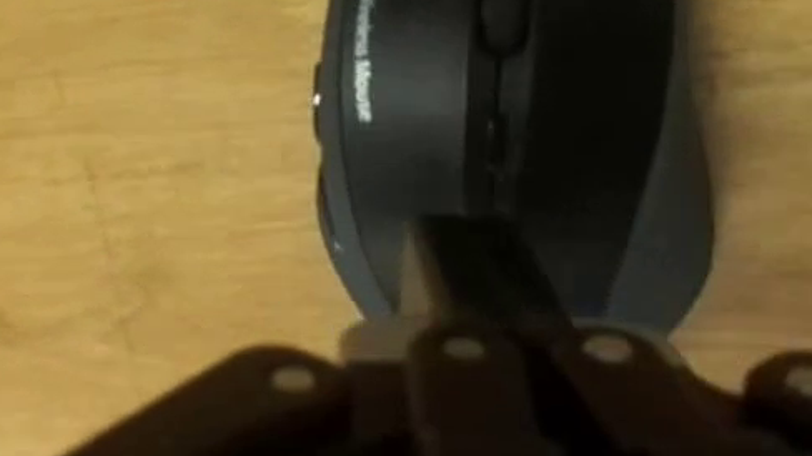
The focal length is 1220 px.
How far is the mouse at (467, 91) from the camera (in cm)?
20.5
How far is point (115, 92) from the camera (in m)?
0.251
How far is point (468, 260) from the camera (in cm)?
15.3
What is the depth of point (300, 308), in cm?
25.9
